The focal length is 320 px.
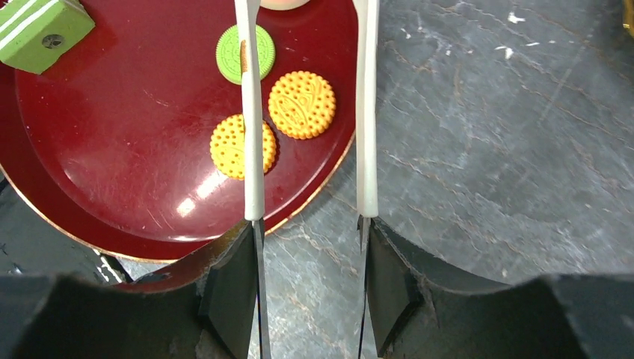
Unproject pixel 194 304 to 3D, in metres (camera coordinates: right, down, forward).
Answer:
(-0.024, 0.024, 0.063)

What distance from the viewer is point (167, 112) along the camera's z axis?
252mm

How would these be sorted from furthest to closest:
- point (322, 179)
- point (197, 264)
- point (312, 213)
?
point (312, 213), point (322, 179), point (197, 264)

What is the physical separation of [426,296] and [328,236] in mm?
184

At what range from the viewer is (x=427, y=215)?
0.24 m

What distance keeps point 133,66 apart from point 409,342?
0.28m

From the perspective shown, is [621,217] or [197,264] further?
[621,217]

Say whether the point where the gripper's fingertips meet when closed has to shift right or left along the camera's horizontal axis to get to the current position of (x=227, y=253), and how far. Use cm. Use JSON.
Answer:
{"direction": "left", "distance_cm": 2.4}

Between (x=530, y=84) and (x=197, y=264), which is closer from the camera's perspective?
(x=197, y=264)

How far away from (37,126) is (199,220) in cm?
15.7

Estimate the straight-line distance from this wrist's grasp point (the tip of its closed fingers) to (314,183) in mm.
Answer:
84

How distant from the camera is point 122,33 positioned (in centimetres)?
25.5

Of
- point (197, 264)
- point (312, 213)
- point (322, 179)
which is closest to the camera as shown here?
point (197, 264)

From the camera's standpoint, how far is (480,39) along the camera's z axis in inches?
9.17

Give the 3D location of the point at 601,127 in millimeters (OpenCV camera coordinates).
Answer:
(202, -37, 226)

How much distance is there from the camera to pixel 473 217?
0.23 m

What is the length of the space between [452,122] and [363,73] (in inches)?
5.35

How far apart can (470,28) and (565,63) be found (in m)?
0.07

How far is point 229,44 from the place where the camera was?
0.779 feet

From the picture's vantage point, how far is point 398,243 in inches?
4.05

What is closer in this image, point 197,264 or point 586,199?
point 197,264

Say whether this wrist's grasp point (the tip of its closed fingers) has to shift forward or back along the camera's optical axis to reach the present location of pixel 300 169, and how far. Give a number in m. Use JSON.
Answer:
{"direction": "forward", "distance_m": 0.092}

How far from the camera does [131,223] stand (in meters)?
0.26

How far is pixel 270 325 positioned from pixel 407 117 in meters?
0.19

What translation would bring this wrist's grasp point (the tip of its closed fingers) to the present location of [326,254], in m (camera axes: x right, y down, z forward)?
(0.010, 0.039, 0.095)

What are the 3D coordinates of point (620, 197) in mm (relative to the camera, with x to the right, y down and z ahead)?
(214, 12, 225)

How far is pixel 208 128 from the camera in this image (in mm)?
248
